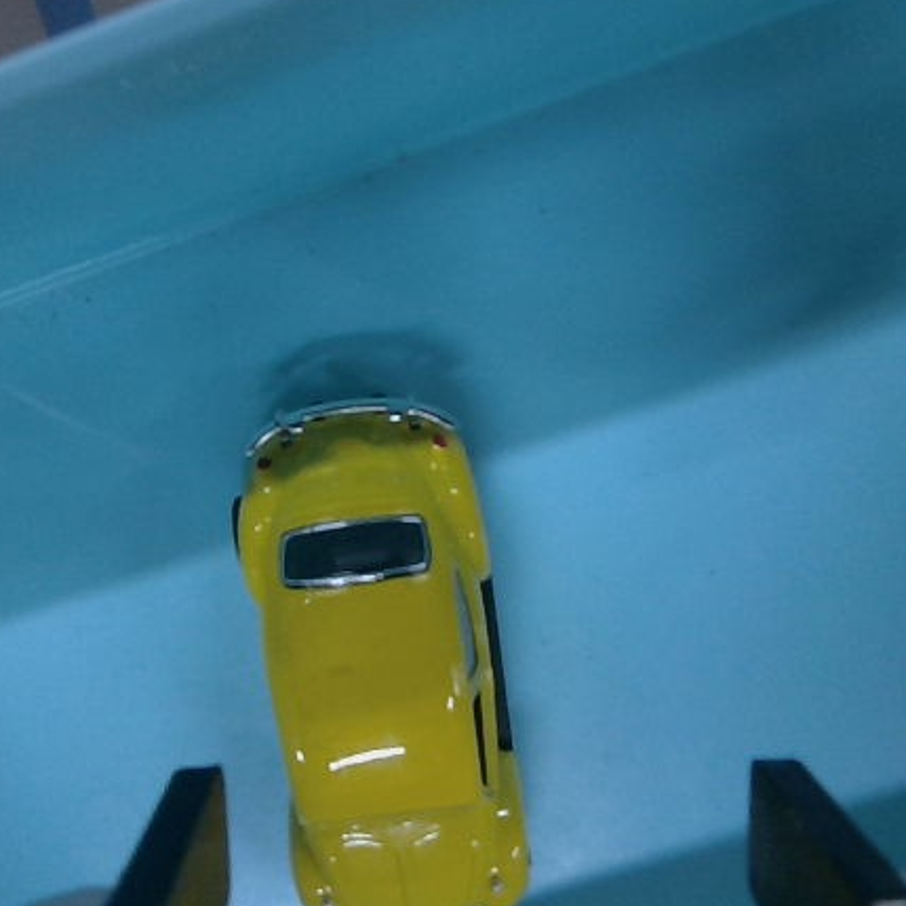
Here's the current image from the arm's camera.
the yellow beetle car offset above or below gripper aim (wrist camera): 1.7 inches up.
the yellow beetle car along-axis distance ahead of gripper: 0.7 inches.
L/R of the yellow beetle car w.r.t. gripper: Left.
